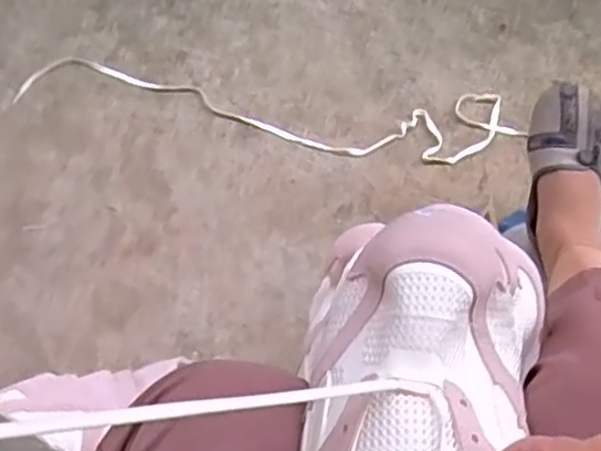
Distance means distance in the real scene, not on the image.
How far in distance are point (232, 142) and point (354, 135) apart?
0.16 metres

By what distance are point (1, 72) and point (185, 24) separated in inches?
10.81

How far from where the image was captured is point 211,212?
90.0cm

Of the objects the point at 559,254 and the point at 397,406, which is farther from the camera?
the point at 559,254

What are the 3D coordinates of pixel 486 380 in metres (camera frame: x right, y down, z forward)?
(0.095, 0.079, 0.363)

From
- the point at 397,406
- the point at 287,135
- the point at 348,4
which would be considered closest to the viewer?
the point at 397,406

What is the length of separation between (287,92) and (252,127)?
0.07 meters

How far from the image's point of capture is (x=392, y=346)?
350 millimetres

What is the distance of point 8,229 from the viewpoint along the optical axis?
919mm

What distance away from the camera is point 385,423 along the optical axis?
0.33m

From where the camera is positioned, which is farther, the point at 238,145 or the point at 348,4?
the point at 348,4

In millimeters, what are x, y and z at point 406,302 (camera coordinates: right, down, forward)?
(52, 38, 350)

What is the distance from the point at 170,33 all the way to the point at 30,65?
20.7 cm

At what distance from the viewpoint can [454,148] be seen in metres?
0.91

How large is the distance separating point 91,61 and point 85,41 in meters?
0.05

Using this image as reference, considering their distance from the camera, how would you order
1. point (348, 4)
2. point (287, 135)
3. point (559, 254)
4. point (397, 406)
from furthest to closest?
point (348, 4)
point (287, 135)
point (559, 254)
point (397, 406)

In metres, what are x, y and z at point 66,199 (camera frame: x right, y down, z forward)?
(-0.301, -0.033, 0.937)

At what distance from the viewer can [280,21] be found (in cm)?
106.5

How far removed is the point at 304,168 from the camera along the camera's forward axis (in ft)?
3.00

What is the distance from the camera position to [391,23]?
1.04 meters

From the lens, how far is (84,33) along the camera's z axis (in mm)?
1088

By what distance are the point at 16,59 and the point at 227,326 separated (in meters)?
0.55
